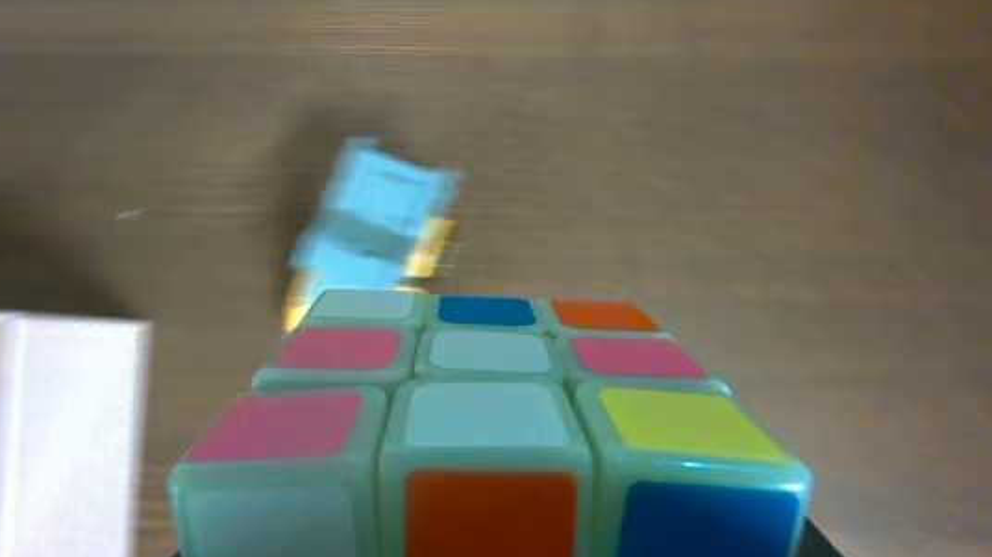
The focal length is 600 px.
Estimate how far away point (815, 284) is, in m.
0.336
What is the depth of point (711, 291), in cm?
33.5
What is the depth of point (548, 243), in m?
0.338
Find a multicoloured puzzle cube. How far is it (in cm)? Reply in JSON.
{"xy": [487, 459], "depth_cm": 5.9}
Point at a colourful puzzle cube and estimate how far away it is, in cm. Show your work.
Pixel: (700, 483)
Opposite edges: (596, 500), (806, 500)
Span in the image = 806 - 596 = 210 px
Physical span ≈ 2.0 cm
Distance from the camera = focal length * physical span / span in the image = 600 * 2.0 / 210 = 5.7 cm
